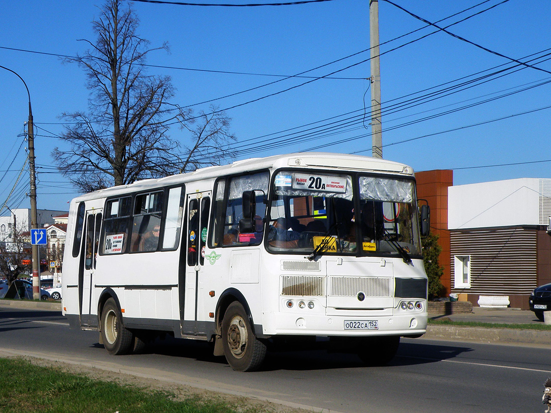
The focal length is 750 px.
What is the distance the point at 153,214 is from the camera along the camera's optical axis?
41.8ft

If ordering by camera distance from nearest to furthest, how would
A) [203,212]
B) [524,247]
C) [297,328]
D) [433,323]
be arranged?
[297,328]
[203,212]
[433,323]
[524,247]

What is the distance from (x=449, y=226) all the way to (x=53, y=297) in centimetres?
2951

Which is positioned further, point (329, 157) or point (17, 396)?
point (329, 157)

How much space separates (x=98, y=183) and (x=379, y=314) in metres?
25.7

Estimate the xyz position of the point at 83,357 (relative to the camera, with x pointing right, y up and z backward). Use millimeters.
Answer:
(-3309, -2599, -12956)

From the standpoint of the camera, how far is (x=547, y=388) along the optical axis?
5.23m

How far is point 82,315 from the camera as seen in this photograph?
1465cm

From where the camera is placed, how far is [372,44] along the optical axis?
18.9 m

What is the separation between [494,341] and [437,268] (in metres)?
14.3

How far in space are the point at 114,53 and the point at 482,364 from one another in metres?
26.9

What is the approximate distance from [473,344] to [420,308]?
5877 millimetres

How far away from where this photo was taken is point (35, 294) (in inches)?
1362

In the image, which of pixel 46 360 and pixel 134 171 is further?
pixel 134 171

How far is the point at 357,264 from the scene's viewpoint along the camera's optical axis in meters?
10.1

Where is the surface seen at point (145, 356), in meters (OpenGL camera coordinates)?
(-2.30, -2.66, -13.30)

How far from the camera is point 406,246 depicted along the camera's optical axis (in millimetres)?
10636

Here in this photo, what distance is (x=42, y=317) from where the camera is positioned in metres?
26.1

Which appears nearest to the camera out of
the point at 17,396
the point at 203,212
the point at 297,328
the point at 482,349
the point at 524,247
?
the point at 17,396

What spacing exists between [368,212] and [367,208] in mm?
51

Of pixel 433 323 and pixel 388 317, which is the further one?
pixel 433 323

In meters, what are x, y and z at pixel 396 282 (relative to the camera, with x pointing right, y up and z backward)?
(1.65, -1.04, -10.36)

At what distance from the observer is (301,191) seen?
10037 millimetres
